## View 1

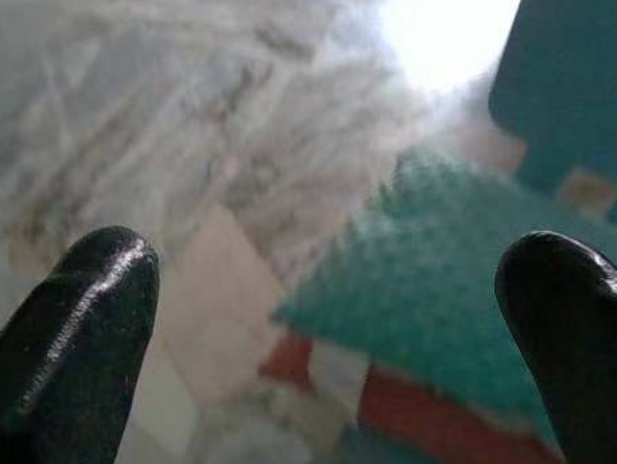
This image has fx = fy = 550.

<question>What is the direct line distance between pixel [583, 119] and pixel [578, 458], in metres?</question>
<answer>around 0.480 metres</answer>
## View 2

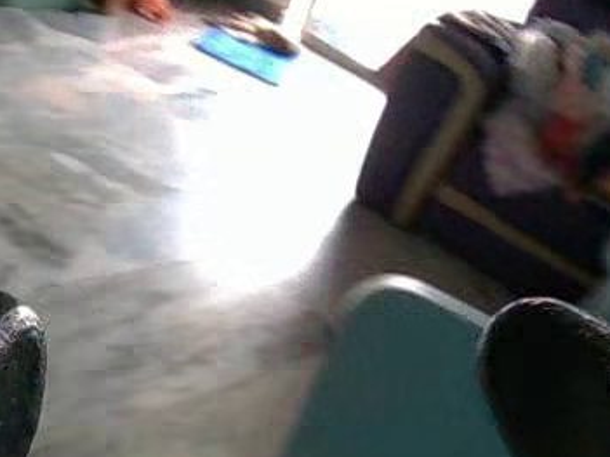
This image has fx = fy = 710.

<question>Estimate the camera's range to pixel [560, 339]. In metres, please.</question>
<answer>around 0.093 metres</answer>
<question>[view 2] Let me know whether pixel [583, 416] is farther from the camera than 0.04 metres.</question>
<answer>yes</answer>
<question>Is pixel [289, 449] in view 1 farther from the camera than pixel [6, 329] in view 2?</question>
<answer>yes</answer>
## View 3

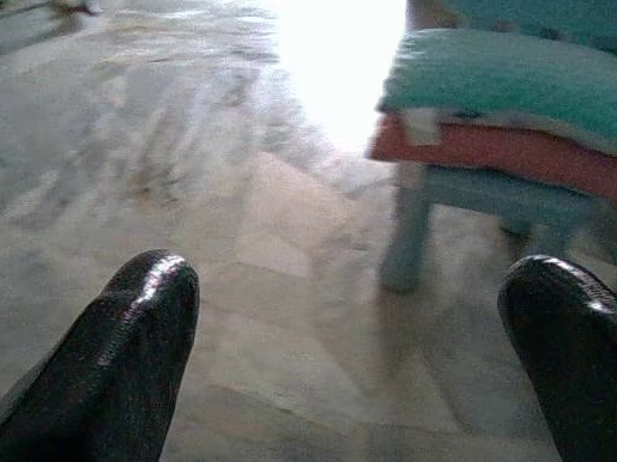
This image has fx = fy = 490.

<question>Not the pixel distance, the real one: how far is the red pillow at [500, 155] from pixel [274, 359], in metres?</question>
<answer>around 0.548 metres</answer>
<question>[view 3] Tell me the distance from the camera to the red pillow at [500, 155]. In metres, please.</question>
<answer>around 0.815 metres</answer>
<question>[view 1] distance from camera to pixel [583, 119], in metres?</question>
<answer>around 0.494 metres</answer>
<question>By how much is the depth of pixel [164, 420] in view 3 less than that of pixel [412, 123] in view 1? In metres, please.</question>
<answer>1.188 metres</answer>
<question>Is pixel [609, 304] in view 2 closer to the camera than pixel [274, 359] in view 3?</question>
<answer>no</answer>
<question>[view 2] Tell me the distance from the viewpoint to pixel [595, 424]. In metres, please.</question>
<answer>around 0.081 metres</answer>
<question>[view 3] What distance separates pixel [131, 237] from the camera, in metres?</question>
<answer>around 1.146 metres</answer>
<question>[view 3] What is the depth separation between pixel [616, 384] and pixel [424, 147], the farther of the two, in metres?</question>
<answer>around 0.748 metres</answer>
